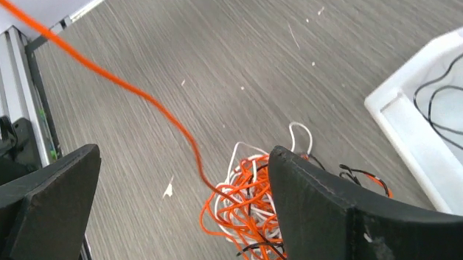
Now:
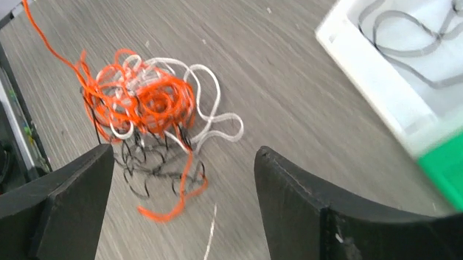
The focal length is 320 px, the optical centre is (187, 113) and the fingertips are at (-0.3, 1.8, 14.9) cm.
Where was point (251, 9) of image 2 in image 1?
[295, 60]
